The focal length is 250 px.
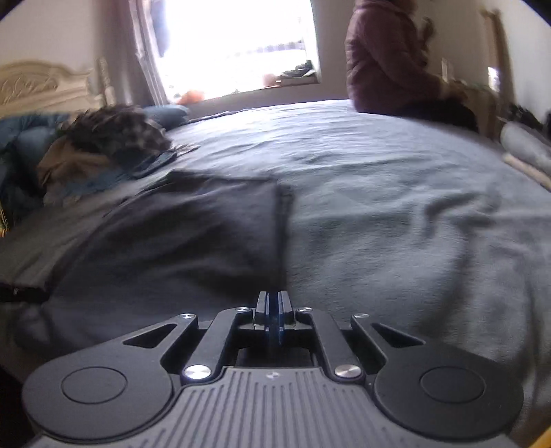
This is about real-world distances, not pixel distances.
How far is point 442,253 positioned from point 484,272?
0.126 feet

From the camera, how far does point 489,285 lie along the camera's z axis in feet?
0.411

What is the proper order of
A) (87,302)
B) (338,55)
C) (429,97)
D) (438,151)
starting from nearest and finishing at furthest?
1. (87,302)
2. (438,151)
3. (429,97)
4. (338,55)

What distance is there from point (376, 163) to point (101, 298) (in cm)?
38.5

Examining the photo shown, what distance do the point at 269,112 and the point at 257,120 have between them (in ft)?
1.064

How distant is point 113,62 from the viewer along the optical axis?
1493 mm

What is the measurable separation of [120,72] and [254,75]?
4.594 ft

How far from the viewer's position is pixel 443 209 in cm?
20.9

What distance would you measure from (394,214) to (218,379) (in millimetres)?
212

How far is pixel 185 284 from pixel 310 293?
0.315 feet

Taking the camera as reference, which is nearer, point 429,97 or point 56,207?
point 56,207

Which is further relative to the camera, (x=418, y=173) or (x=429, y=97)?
(x=429, y=97)

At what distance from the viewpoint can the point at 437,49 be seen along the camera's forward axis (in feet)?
4.821

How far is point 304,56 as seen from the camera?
2.238 m

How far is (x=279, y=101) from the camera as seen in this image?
205.7cm

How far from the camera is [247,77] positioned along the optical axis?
237.5 cm

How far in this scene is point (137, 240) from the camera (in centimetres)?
23.6

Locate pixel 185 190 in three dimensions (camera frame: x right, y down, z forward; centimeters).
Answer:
(-10.1, -5.1, 28.0)

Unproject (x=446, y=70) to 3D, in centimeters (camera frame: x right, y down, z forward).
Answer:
(112.7, -106.9, 110.7)

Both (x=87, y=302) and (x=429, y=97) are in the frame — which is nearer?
(x=87, y=302)

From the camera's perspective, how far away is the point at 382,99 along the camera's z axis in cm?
81.5

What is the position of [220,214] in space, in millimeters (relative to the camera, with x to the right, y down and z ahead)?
(-51, -20, 246)

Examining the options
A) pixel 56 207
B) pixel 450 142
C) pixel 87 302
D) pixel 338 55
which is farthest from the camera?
pixel 338 55
